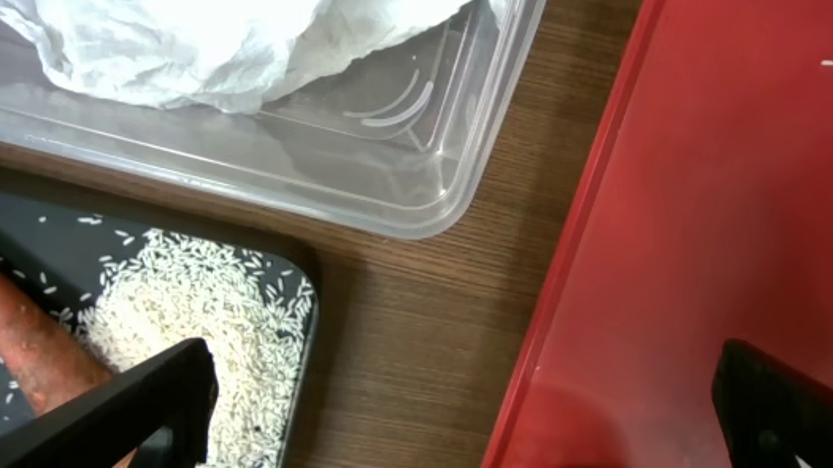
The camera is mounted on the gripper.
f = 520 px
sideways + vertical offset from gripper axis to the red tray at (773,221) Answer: 16.2 cm to the right; 6.5 cm down
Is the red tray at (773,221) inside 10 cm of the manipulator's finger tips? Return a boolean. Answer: False
